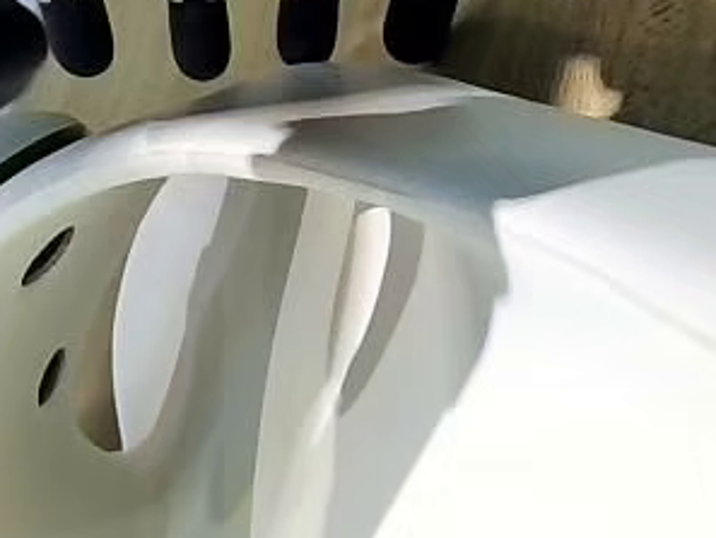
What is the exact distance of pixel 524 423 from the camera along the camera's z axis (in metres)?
0.120

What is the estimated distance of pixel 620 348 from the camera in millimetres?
101

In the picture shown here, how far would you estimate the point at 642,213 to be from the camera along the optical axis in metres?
0.090

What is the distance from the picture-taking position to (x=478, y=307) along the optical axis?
0.116 meters

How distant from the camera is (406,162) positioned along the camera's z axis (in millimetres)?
96

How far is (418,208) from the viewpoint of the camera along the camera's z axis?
0.091 m

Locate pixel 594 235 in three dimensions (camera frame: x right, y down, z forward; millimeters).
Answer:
(26, -4, 89)

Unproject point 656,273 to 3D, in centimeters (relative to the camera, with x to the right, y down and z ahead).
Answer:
(3.2, 0.0, 8.8)

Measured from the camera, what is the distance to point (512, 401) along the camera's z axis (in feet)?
0.391

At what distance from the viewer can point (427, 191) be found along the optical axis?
9.1 centimetres

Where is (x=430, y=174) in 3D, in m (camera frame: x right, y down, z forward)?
(0.009, -0.012, 0.093)

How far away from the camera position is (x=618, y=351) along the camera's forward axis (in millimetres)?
102
